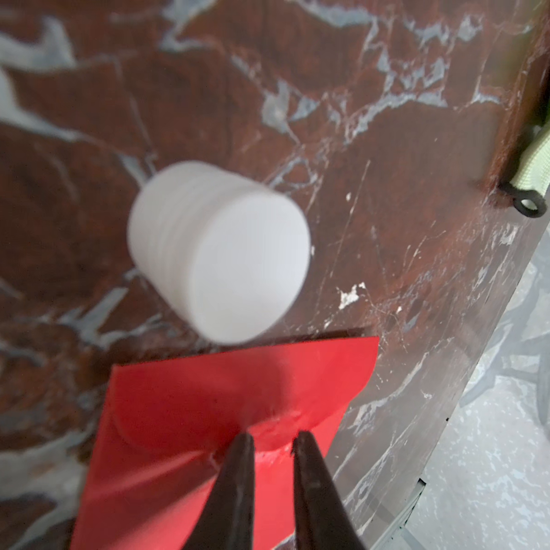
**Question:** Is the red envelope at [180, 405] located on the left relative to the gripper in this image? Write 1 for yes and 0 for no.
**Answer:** 1

